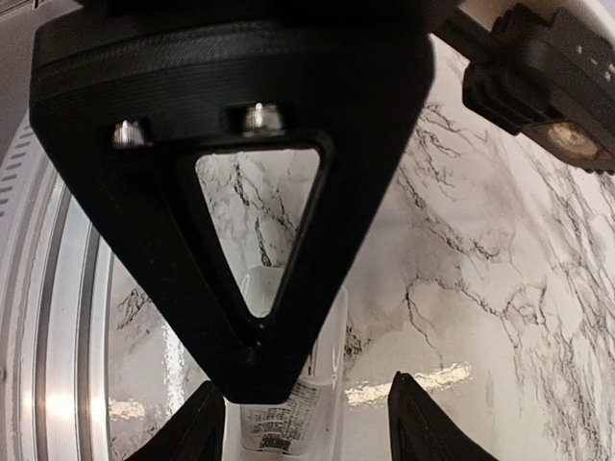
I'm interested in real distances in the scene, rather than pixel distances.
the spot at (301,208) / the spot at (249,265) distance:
4.3 centimetres.
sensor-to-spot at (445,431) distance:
6.1 centimetres.
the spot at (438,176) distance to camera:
20.0 centimetres.
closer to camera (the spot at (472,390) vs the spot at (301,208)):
The spot at (472,390).
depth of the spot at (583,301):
16.1 centimetres.
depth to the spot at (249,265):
16.4 centimetres.
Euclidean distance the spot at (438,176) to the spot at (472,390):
13.1 centimetres.
